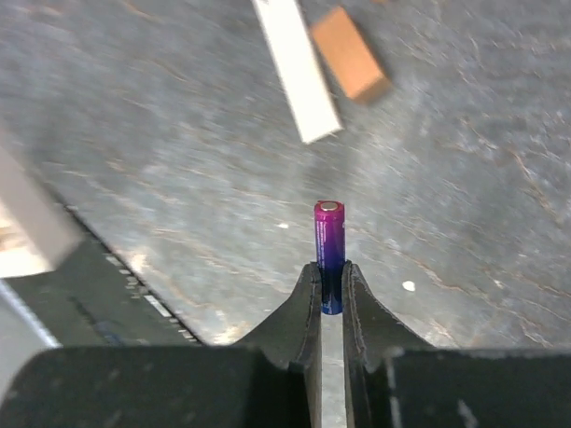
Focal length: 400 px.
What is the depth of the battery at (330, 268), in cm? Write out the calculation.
Actual span: about 3.7 cm
Opposite edges: (329, 200), (331, 314)
Span in the image = sqrt((331 - 329)^2 + (314 - 200)^2) = 114 px
Depth = focal length * actual span / span in the image = 400 * 3.7 / 114 = 13.0 cm
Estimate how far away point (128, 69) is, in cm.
32.6
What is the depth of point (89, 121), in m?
0.346
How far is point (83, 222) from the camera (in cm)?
36.2
